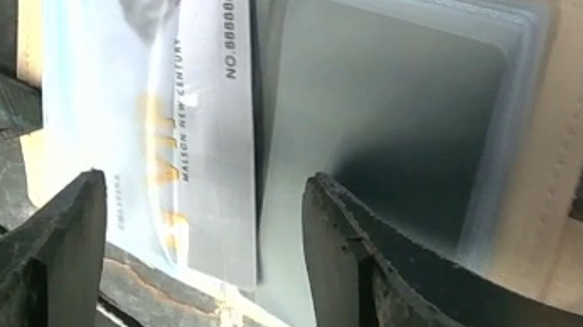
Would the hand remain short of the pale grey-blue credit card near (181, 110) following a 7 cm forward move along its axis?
no
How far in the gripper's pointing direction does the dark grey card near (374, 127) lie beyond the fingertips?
Looks like 0.7 cm.
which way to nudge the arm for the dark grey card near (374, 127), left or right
right
